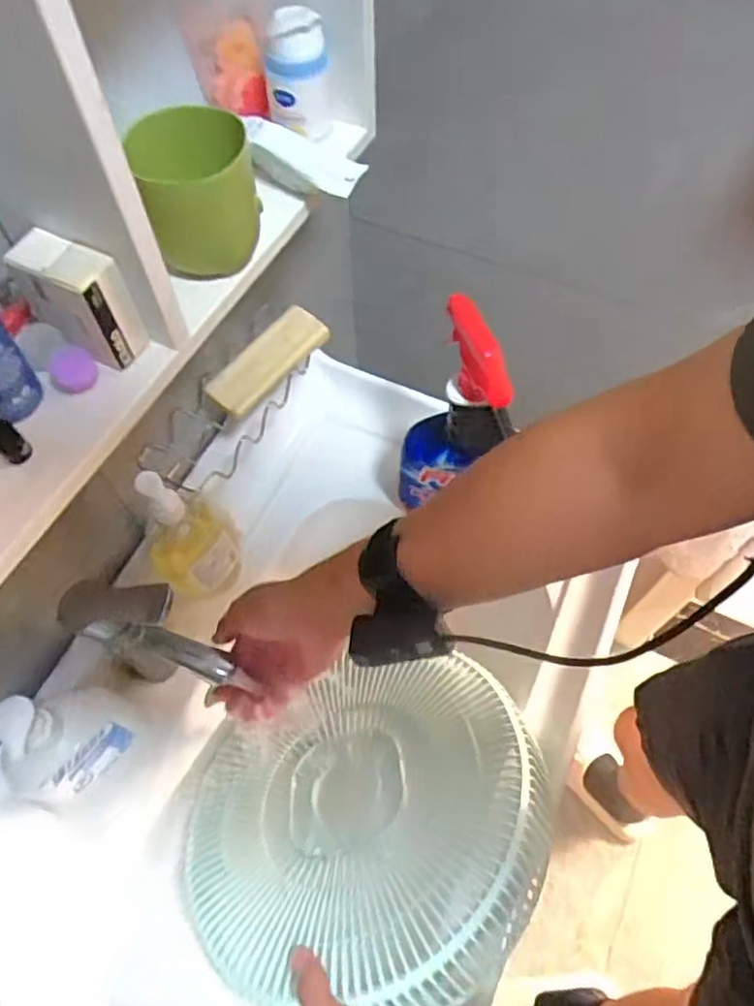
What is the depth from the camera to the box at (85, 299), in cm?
39.2
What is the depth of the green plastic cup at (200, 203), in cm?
42.8
